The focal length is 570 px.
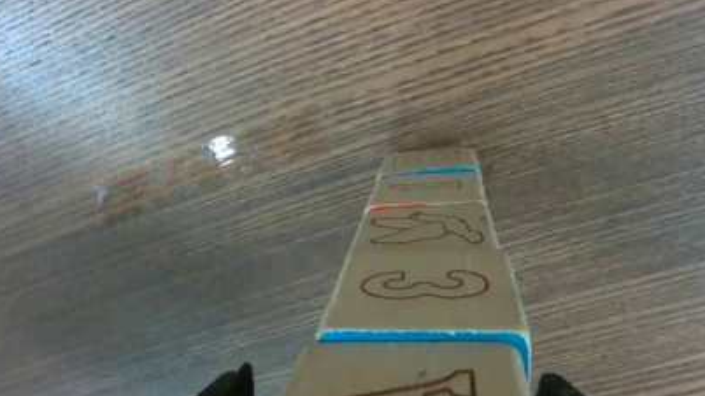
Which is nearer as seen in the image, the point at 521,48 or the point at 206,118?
the point at 521,48

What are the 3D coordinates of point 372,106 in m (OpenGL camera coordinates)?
(0.007, 0.031, -0.190)

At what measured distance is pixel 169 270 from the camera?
0.220 meters

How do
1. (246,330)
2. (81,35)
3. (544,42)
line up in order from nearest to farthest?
(544,42)
(81,35)
(246,330)

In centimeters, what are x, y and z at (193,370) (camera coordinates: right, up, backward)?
(-6.3, -6.9, -23.1)

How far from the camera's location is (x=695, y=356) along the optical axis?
0.197 meters

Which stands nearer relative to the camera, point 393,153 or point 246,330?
point 393,153

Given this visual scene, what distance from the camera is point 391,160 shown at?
18.6 cm

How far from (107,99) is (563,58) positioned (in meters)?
0.155

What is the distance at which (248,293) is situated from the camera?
0.714 feet

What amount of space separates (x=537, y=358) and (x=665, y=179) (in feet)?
0.258

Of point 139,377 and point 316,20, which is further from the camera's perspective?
point 139,377

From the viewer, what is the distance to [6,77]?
20.8cm

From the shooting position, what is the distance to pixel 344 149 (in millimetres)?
196

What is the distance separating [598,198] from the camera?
0.612 ft

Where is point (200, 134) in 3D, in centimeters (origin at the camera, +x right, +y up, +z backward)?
(-5.2, 2.2, -20.3)

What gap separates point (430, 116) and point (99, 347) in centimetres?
16.1

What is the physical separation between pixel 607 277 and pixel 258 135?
132 mm

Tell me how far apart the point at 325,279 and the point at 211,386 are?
124 mm

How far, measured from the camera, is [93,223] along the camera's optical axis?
219 mm

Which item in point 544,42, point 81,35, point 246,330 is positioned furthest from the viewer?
point 246,330

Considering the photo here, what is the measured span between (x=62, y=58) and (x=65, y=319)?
0.336 feet

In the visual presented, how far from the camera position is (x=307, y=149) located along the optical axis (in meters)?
0.198
